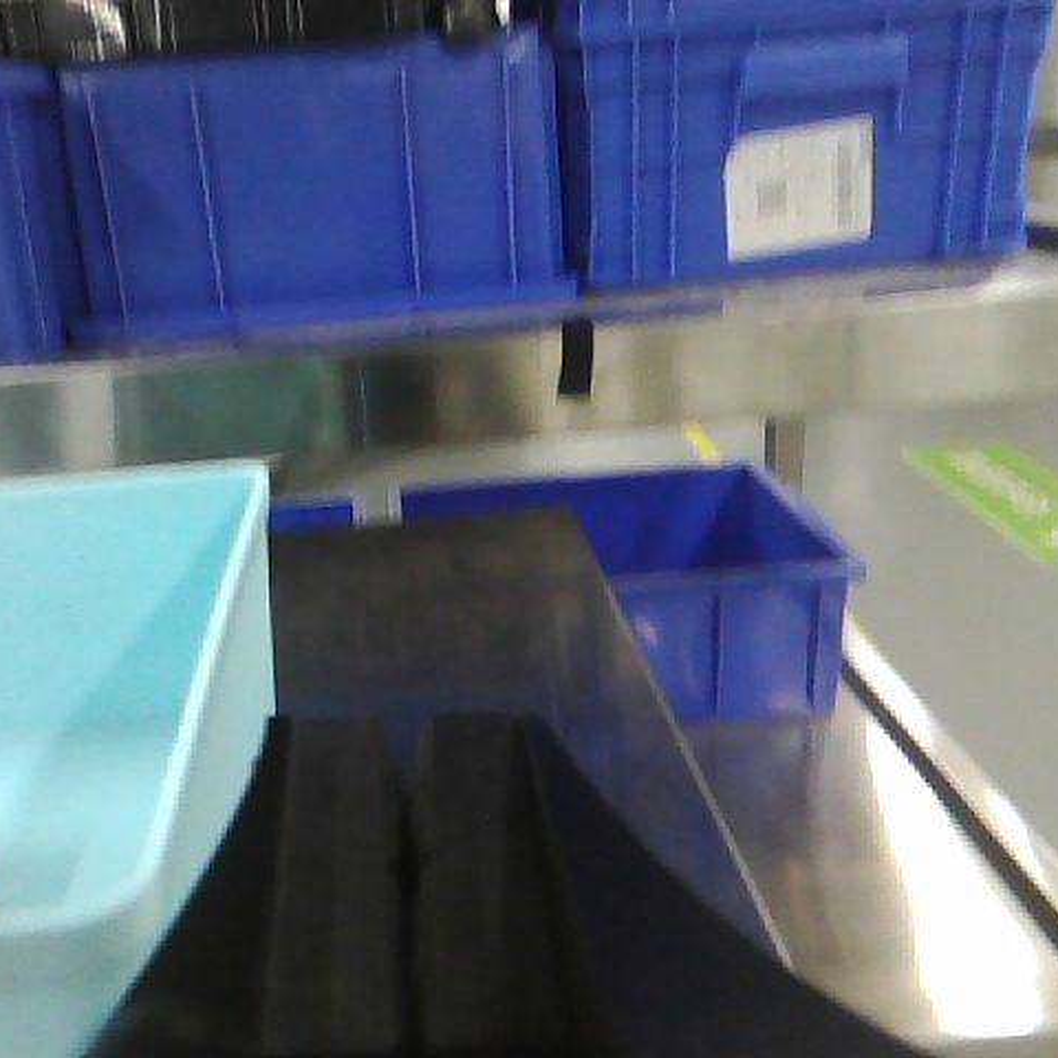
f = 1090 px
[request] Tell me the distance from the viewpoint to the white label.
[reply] around 0.743 m
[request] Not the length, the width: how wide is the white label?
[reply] around 0.099 m
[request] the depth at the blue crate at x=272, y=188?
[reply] around 0.731 m
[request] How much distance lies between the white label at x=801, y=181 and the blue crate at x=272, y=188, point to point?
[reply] around 0.358 m
